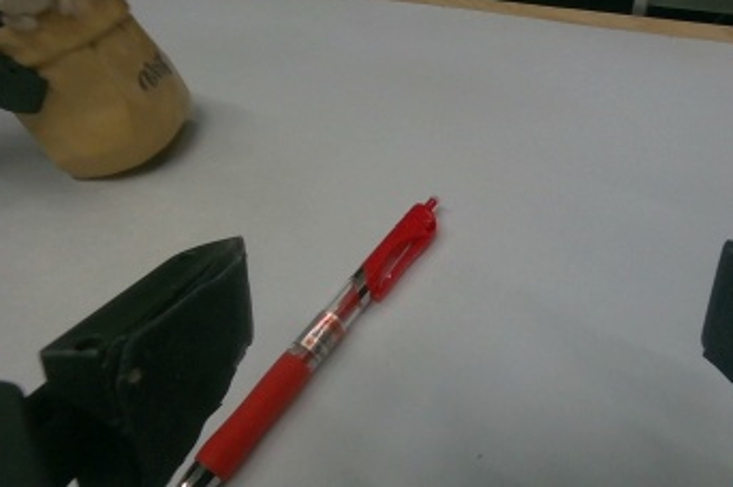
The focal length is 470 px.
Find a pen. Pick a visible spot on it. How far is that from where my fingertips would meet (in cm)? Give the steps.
Where the fingertips would meet: pixel (465, 257), depth ~ 11.2 cm
Pen: pixel (221, 458), depth ~ 13.0 cm
Ahead = object depth - fingertip depth = 13.0 - 11.2 = 1.8 cm
Right of the fingertips ~ -6.7 cm
Down from the fingertips ~ 5.8 cm
Total distance = sqrt(ahead**2 + right**2 + down**2) = sqrt(1.8**2 + (-6.7)**2 + 5.8**2) = 9.0 cm
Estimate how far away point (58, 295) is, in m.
0.19
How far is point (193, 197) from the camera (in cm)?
23.7
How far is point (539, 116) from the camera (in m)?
0.28
